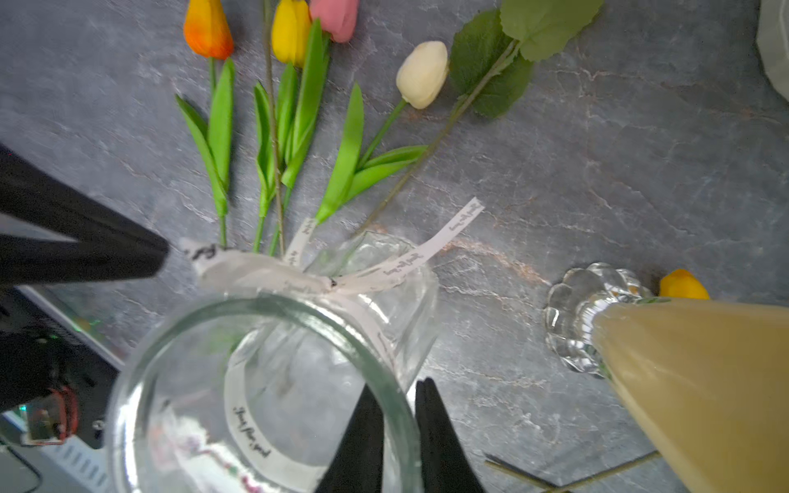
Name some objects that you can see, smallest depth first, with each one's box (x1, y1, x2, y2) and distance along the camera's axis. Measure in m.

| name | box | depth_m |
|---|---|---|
| white tulip | [396, 41, 449, 109] | 0.213 |
| yellow tulip | [660, 269, 710, 300] | 0.215 |
| yellow tulip | [272, 0, 312, 68] | 0.216 |
| green leaf stem | [282, 19, 329, 189] | 0.225 |
| orange tulip | [184, 0, 233, 60] | 0.227 |
| green leaf stem | [276, 63, 299, 162] | 0.232 |
| green leaf stem | [316, 83, 364, 222] | 0.235 |
| green leaf stem | [207, 59, 235, 193] | 0.243 |
| green leaf stem | [361, 145, 427, 169] | 0.244 |
| green leaf stem | [175, 95, 227, 216] | 0.249 |

